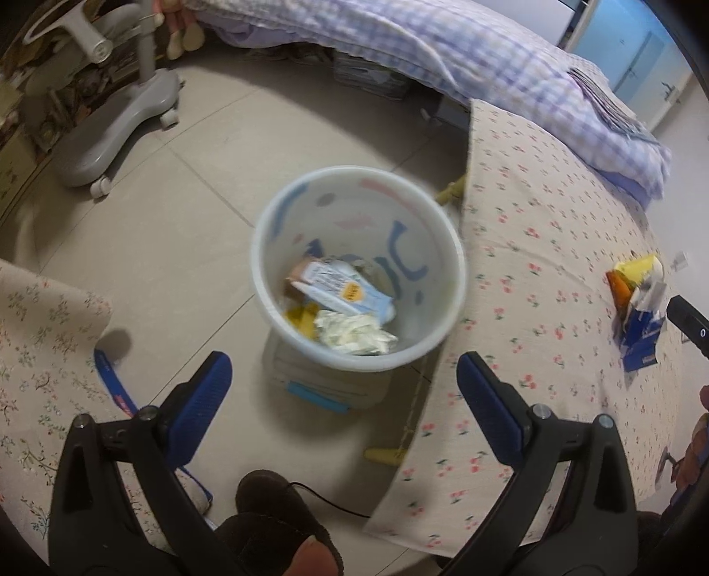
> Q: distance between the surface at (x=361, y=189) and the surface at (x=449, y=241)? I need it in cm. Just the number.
10.3
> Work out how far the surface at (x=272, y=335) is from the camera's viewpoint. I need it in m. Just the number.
0.365
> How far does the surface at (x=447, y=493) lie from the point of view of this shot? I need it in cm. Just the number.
14.7
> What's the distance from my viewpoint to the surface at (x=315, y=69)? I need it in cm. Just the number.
84.4
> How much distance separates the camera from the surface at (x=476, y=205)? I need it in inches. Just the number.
10.1
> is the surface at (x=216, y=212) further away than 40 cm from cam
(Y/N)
Y
